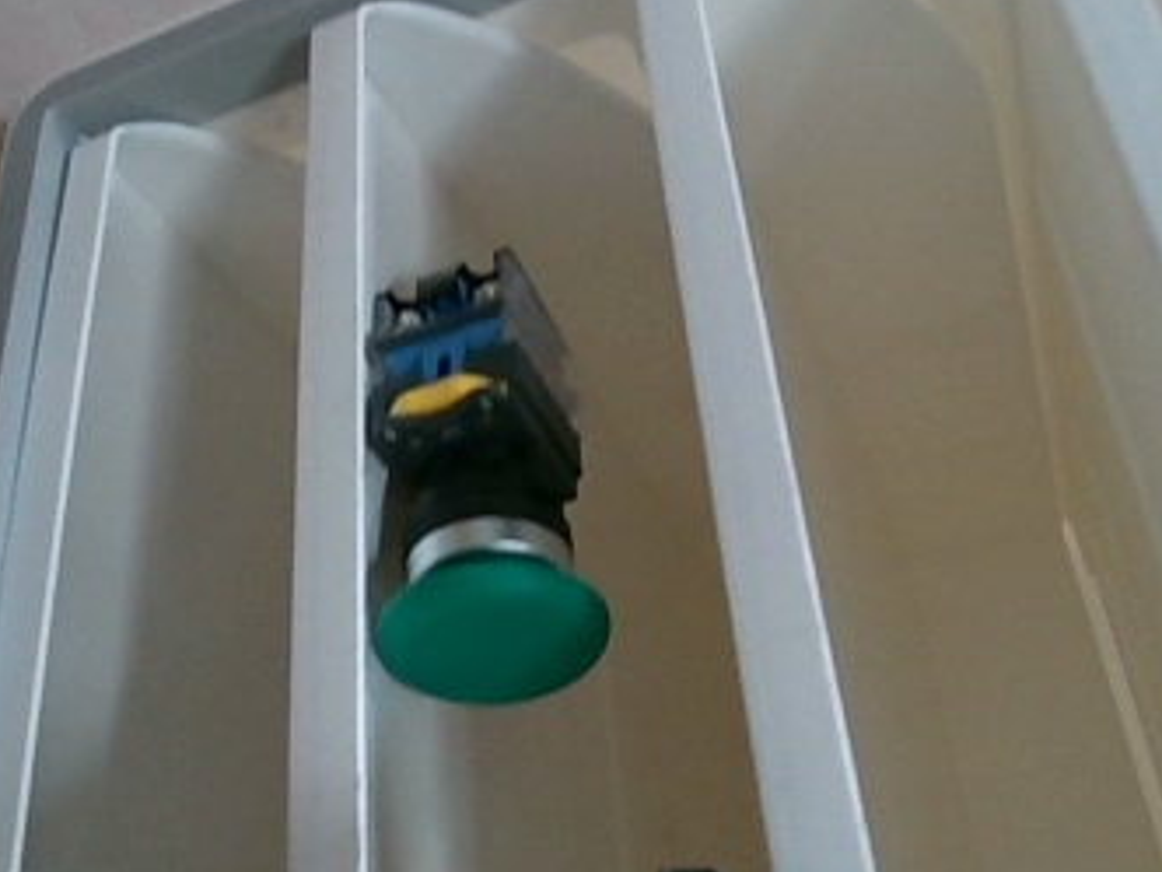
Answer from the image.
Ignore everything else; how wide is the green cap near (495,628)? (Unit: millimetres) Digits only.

38

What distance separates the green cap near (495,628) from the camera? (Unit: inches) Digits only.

8.6

